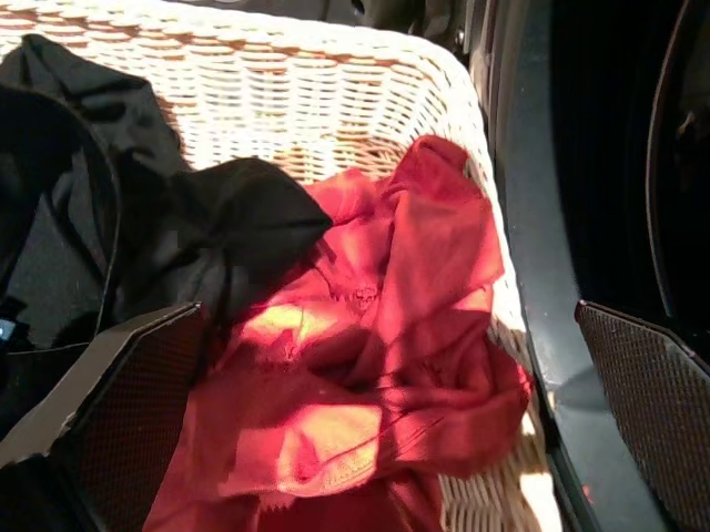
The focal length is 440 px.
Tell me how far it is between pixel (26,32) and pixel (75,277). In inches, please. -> 4.8 inches
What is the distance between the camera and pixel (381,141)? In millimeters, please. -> 229 millimeters
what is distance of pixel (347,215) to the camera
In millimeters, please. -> 202 millimeters
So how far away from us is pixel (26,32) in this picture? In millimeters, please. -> 210 millimeters
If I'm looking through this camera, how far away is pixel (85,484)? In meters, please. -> 0.065 meters
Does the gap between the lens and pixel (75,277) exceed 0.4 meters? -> no
